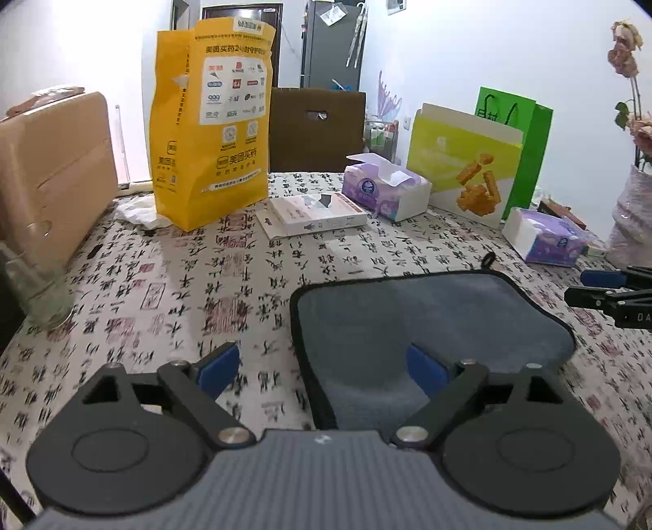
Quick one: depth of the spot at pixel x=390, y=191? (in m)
0.467 m
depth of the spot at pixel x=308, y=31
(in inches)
88.5 in
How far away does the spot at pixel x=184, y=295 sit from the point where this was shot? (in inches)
12.5 in
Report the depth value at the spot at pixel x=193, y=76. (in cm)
30.6 cm
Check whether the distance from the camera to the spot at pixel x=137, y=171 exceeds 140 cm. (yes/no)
yes
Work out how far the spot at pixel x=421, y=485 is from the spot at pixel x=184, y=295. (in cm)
32.5 cm
